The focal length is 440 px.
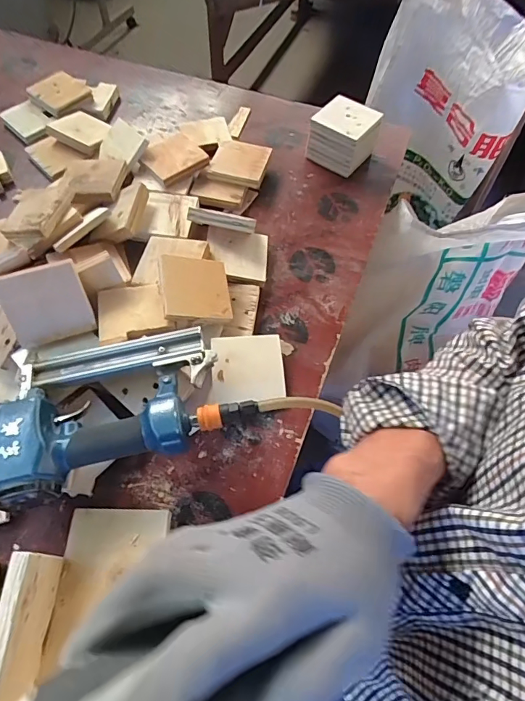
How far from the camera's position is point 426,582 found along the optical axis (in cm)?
29.1

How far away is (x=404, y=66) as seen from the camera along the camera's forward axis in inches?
41.21

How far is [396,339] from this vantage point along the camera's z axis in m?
0.943

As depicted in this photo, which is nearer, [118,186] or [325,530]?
[325,530]

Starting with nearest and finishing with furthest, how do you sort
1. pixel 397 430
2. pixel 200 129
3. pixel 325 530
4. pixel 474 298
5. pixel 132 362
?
pixel 325 530, pixel 397 430, pixel 132 362, pixel 200 129, pixel 474 298

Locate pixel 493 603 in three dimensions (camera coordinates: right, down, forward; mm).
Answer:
(130, 143, 249)

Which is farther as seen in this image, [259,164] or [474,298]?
[474,298]

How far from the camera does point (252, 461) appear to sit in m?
0.522

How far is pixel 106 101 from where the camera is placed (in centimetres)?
77.4

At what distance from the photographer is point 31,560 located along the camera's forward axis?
0.395 meters

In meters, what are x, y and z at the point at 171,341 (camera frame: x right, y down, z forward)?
(-0.105, -0.010, 0.507)

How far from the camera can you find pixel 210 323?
1.854ft

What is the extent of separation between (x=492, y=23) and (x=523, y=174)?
521 mm

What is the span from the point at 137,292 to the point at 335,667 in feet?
1.545

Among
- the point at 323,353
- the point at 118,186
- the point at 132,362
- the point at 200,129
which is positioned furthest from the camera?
the point at 200,129

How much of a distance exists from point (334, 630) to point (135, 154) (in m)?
0.716

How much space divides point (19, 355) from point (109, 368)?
0.416 ft

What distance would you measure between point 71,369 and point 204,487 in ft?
0.659

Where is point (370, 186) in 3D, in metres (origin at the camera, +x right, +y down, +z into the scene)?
(0.187, -0.283, 0.762)

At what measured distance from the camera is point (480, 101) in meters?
0.928

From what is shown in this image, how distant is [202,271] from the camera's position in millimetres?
572

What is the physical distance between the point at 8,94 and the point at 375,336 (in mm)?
861

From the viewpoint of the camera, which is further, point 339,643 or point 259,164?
point 259,164
